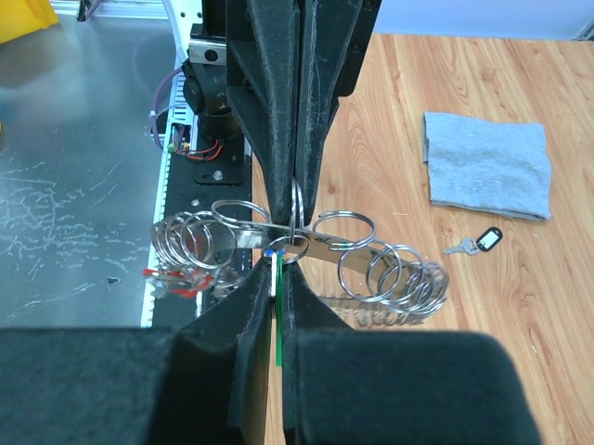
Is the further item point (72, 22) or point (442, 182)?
point (72, 22)

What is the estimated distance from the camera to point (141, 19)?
25.48 inches

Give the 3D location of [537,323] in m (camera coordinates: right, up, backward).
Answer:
(0.317, -0.134, -0.464)

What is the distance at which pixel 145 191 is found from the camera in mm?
498

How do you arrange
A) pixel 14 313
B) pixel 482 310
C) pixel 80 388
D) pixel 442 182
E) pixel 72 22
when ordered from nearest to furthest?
1. pixel 80 388
2. pixel 14 313
3. pixel 482 310
4. pixel 442 182
5. pixel 72 22

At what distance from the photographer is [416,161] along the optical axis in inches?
22.08

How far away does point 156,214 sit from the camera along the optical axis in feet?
1.59

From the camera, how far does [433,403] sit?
1.16 inches

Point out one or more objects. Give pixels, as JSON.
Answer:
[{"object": "thin green tag", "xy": [278, 325]}, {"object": "keyring", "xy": [400, 278]}]

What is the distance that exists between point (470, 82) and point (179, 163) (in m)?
0.53

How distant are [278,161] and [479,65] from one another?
2.329ft

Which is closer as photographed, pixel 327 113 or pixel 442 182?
pixel 327 113

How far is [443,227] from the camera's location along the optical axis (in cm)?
51.4

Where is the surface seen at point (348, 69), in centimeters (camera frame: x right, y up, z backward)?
(2.4, 6.8, -16.1)

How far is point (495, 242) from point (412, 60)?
1.199 ft

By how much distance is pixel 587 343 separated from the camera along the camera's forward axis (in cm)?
45.8

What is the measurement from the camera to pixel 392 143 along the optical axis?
57.3 centimetres

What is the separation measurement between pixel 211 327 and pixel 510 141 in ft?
1.97
